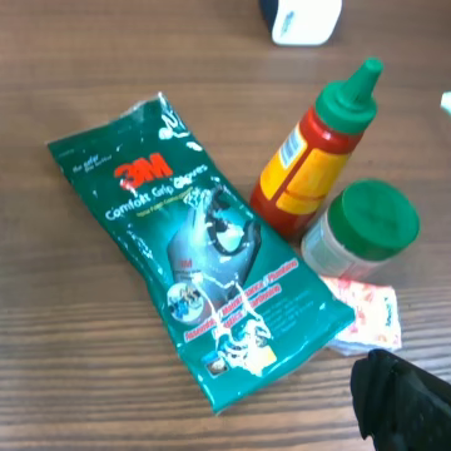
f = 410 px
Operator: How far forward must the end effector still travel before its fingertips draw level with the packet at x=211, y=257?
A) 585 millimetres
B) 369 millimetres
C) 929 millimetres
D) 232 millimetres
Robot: D
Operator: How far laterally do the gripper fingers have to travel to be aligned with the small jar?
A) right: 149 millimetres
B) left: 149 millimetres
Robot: A
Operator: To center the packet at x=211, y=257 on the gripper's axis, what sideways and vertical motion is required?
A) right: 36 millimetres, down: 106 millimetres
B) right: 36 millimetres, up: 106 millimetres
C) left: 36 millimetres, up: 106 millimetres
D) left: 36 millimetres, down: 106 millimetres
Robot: A
